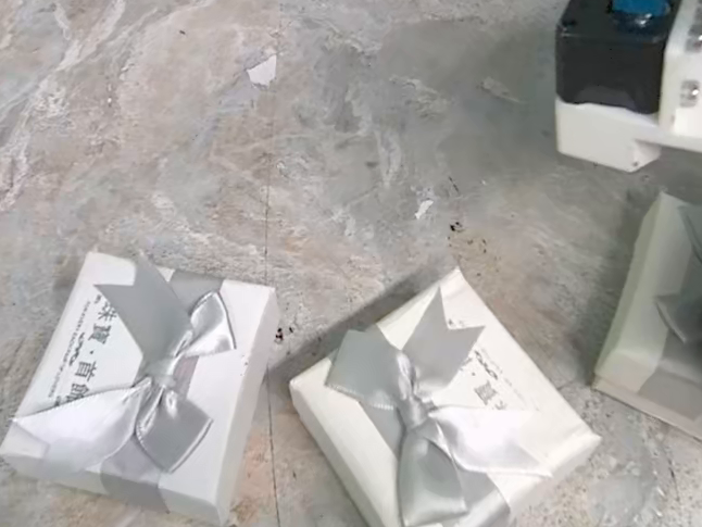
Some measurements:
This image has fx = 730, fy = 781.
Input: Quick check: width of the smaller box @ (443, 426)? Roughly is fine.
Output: roughly 7 cm
